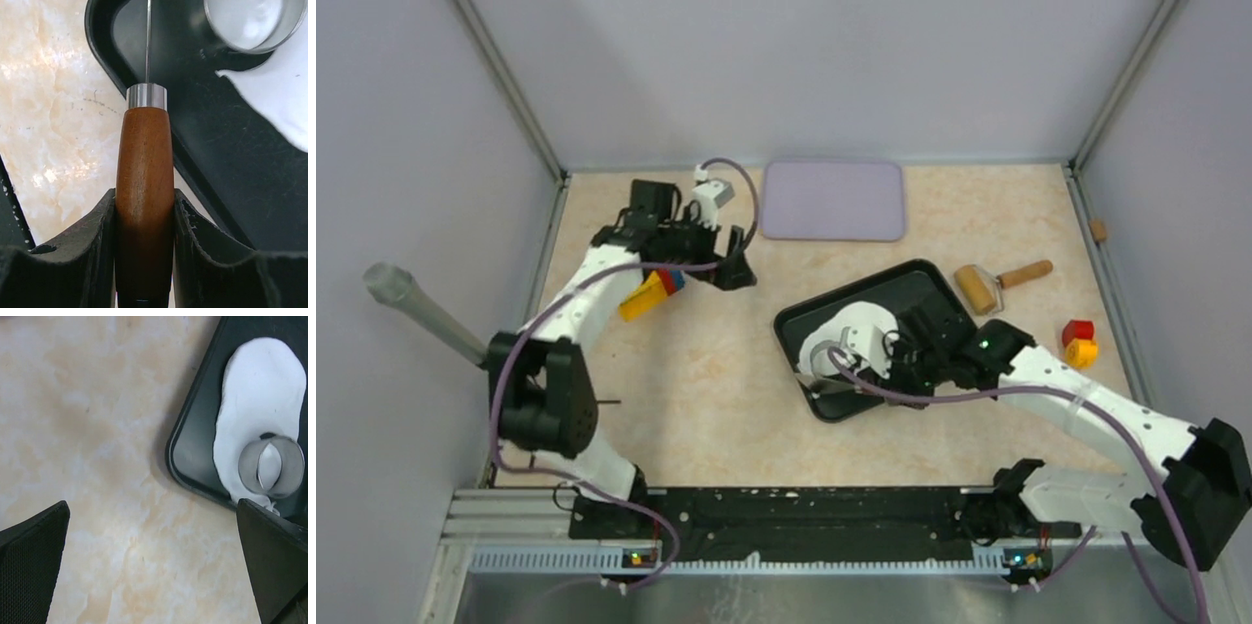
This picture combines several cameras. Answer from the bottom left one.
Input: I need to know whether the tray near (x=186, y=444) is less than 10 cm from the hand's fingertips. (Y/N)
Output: N.
